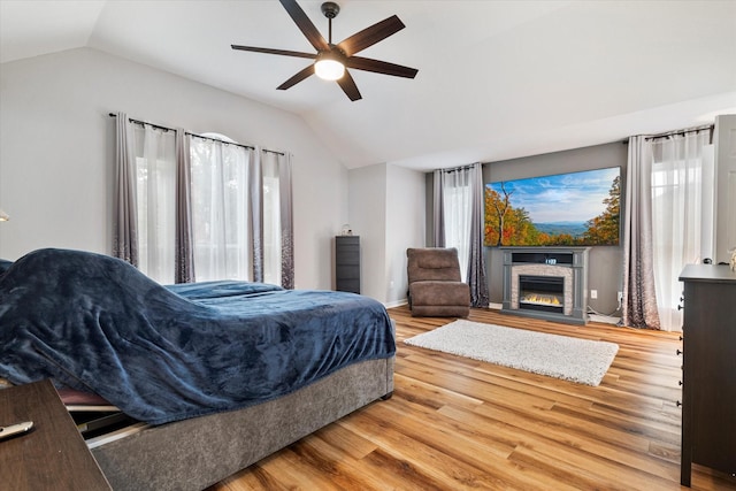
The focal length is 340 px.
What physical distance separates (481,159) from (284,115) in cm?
306

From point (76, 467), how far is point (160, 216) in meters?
3.58

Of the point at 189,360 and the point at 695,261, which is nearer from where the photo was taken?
the point at 189,360

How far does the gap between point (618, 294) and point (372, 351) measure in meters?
3.98

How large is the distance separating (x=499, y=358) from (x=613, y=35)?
291cm

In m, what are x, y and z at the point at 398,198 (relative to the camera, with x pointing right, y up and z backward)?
(0.52, 0.80, -5.75)

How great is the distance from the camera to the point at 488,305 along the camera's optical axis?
5516 millimetres

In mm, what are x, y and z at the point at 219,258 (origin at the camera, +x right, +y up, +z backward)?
(-1827, -155, -4152)

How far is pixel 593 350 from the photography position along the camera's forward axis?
3.25m

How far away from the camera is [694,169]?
385 centimetres

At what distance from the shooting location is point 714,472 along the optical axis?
1.57m

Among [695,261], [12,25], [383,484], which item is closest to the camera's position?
[383,484]

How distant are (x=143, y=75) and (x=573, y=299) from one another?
583cm

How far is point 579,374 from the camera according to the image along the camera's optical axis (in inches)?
105

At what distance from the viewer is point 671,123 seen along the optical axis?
3.73m

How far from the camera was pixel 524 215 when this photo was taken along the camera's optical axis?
16.9 feet

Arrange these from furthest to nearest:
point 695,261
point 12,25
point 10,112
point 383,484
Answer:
point 695,261, point 10,112, point 12,25, point 383,484

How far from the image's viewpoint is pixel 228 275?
4.22 m

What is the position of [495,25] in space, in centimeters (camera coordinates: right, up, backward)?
(111, 192, -296)

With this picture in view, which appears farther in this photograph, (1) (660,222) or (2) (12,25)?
(1) (660,222)

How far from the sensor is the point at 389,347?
2287 millimetres

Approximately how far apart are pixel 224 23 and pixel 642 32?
348 cm

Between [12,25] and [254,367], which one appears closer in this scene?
[254,367]
